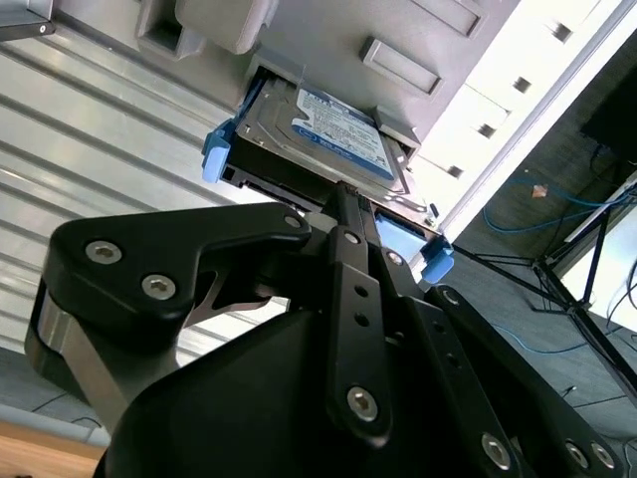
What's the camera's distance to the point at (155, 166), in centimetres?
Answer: 32.9cm
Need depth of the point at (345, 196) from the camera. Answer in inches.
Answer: 5.9in
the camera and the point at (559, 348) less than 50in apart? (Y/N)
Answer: N
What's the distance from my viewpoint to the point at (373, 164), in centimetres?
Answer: 20.3cm
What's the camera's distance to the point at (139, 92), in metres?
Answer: 0.296m
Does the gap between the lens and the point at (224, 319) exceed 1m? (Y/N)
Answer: N
